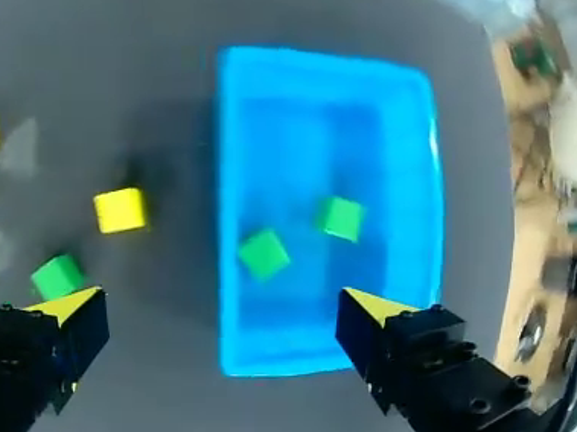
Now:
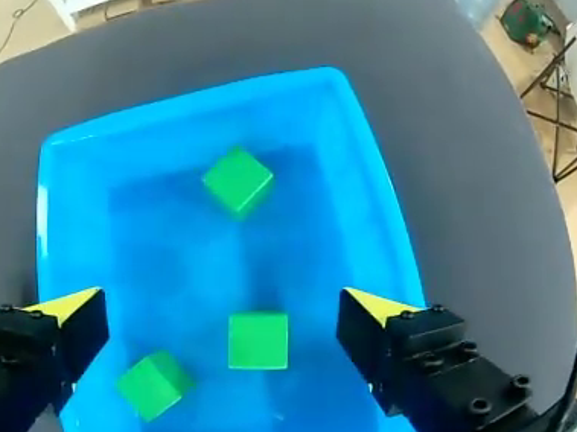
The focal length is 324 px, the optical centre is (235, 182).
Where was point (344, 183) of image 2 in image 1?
[402, 141]
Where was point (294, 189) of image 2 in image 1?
[363, 134]
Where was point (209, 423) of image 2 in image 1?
[278, 290]
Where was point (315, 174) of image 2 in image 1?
[377, 128]
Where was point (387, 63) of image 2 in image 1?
[431, 67]
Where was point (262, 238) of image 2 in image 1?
[339, 160]
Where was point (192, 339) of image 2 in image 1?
[280, 222]
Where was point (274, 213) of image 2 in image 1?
[349, 146]
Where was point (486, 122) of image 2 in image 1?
[481, 131]
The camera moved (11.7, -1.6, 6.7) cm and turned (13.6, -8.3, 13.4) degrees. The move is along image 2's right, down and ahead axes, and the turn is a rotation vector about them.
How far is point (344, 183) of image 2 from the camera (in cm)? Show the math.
In image 1: (402, 141)
Lens distortion: too large to triangulate
Depth ≈ 17.1 cm
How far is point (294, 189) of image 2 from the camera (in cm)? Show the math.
In image 1: (363, 134)
Lens distortion: too large to triangulate
Depth ≈ 20.5 cm
